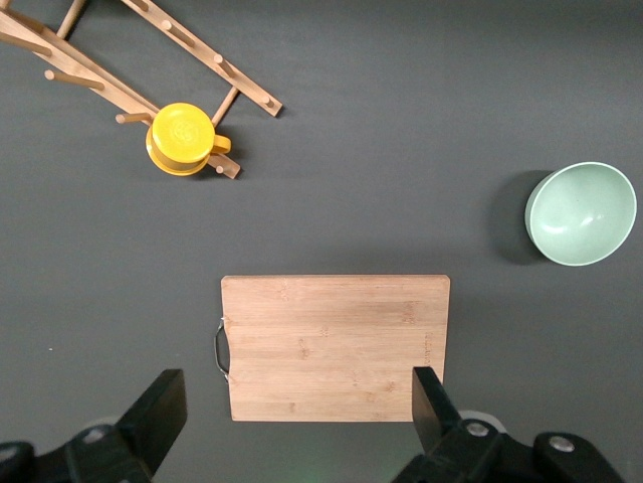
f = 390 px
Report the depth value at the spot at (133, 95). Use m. 0.502 m.
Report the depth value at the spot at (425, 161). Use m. 0.534 m.
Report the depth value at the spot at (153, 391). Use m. 0.130 m.
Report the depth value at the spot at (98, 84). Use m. 0.445 m.
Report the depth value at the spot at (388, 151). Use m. 0.532 m.
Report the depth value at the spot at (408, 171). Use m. 0.537 m.
